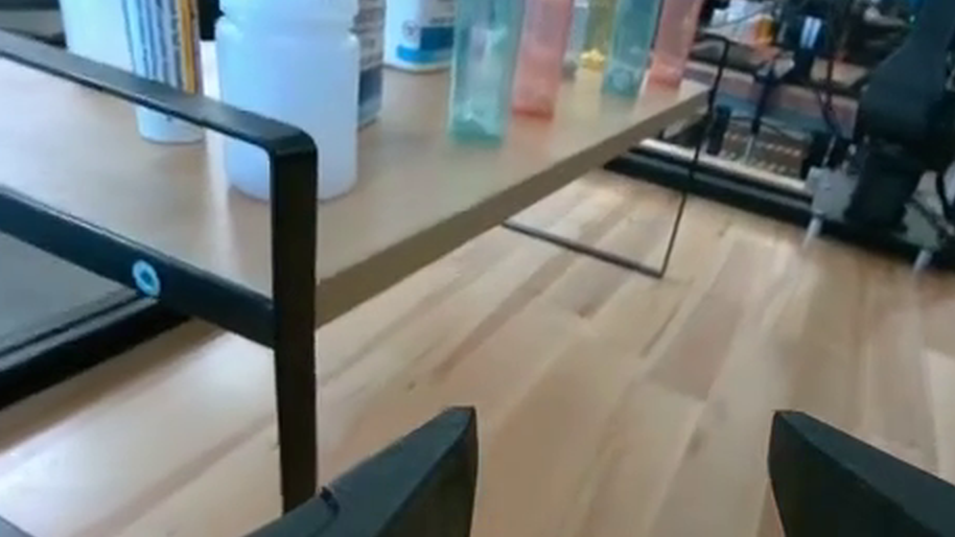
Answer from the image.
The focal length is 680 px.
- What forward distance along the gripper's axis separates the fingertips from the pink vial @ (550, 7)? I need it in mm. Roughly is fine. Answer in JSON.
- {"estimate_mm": 207}
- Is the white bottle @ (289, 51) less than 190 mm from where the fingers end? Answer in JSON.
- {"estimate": true}
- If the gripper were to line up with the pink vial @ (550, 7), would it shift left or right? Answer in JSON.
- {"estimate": "left"}
